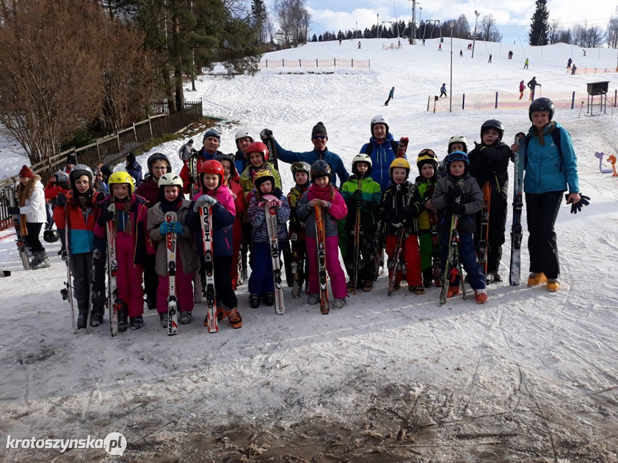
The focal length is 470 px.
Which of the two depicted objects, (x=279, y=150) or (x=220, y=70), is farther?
(x=220, y=70)

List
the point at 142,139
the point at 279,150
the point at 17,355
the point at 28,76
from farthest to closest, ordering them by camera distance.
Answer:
the point at 142,139
the point at 28,76
the point at 279,150
the point at 17,355

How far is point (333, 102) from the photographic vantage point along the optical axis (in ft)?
116

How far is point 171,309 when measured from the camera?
5.33m

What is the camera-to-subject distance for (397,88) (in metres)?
41.2

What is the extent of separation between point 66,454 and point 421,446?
2566 mm

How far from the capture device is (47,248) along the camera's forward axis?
1023cm

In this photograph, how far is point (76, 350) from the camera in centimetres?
508

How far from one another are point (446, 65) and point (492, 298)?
54.9 meters

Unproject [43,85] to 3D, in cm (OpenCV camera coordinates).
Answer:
(-1087, -598, 1920)

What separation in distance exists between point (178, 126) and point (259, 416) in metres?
25.3

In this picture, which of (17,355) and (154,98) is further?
(154,98)

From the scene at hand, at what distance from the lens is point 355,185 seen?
6336 millimetres

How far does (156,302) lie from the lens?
593cm

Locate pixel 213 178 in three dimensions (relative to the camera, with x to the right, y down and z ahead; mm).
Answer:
(-1107, -622, 5473)

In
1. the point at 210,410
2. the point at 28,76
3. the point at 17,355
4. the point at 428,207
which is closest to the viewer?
the point at 210,410

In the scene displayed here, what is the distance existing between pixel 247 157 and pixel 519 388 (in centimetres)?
445

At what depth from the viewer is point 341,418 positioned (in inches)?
144

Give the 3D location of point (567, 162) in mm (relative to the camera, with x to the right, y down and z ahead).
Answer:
(3158, -844, 5738)

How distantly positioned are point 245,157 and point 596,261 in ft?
17.7

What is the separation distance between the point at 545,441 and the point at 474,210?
296 centimetres

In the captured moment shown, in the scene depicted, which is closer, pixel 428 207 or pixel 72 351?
pixel 72 351

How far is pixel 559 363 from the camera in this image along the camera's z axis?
4227 millimetres
